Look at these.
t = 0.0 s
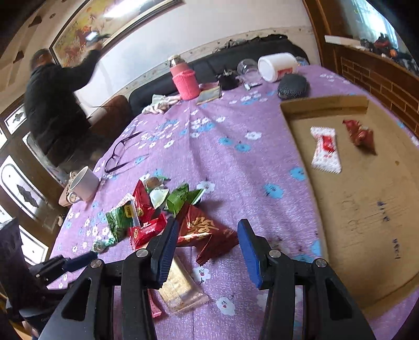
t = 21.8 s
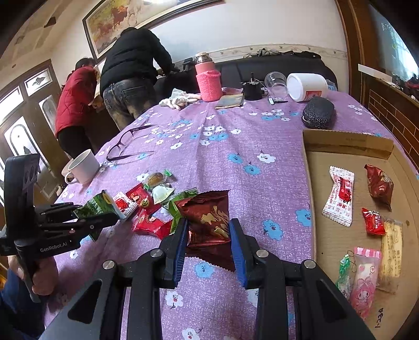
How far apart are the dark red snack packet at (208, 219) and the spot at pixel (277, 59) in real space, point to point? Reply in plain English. About 152.4 centimetres, straight-line.
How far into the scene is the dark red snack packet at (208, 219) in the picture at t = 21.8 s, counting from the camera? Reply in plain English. Maybe 11.6 centimetres.
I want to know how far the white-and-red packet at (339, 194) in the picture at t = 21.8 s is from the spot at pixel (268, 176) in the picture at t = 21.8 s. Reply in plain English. Best guess: 9.9 centimetres.
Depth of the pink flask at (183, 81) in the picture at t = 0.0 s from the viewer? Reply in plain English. Estimated at 49.2 centimetres.
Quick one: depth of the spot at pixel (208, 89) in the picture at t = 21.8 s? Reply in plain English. Around 49.4 centimetres.
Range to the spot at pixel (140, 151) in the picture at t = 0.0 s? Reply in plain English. I'd estimate 39.4 centimetres.
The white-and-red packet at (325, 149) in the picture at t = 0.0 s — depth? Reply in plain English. 15.9 centimetres, roughly.
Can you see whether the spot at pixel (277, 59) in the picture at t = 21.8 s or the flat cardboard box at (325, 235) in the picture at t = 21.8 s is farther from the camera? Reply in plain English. My answer is the spot at pixel (277, 59) in the picture at t = 21.8 s.
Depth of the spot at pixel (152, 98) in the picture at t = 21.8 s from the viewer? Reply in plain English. It's about 86.9 centimetres away.
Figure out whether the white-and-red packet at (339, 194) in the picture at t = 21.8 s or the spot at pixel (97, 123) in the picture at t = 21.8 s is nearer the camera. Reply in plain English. Closer: the white-and-red packet at (339, 194) in the picture at t = 21.8 s
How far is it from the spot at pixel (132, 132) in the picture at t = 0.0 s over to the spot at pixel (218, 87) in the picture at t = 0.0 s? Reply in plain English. Best guess: 36.1 centimetres.
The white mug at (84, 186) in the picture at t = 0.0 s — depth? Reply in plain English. Roughly 32.4 centimetres from the viewpoint.
